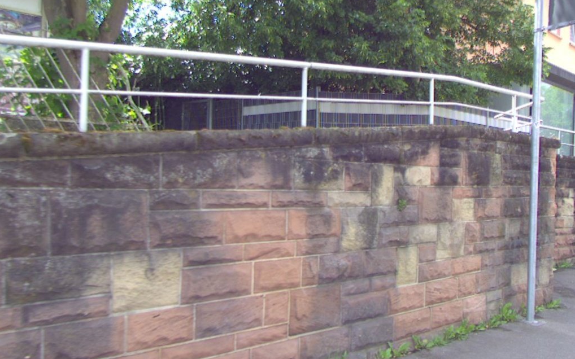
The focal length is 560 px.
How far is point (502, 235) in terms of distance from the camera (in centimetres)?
552

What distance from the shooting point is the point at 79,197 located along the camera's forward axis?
2.69 m

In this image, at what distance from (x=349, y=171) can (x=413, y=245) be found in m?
0.98

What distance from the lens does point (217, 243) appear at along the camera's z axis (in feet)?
10.6

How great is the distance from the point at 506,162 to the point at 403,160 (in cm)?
169

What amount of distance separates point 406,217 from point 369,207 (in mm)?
465

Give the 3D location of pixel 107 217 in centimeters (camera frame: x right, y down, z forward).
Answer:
(-89, 18, 277)

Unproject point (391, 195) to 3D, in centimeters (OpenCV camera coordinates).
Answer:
(80, 12, 435)

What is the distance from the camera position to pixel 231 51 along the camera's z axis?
3428 mm

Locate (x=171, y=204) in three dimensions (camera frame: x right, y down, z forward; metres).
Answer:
(-0.63, 0.13, 3.03)

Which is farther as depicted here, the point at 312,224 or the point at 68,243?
the point at 312,224

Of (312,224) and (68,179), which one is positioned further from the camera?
(312,224)

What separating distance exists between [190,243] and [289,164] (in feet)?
2.77

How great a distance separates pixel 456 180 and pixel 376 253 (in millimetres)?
1222

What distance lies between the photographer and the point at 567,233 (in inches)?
376

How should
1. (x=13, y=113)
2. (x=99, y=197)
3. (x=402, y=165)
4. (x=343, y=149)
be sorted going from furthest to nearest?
(x=13, y=113) → (x=402, y=165) → (x=343, y=149) → (x=99, y=197)

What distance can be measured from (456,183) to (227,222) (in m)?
2.49

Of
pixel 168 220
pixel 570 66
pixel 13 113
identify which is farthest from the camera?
pixel 570 66

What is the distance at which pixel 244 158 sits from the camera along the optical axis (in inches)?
133

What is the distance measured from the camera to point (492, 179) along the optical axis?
17.5ft

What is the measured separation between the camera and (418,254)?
4.58 meters

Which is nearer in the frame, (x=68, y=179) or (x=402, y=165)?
(x=68, y=179)

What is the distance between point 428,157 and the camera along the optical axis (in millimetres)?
4640
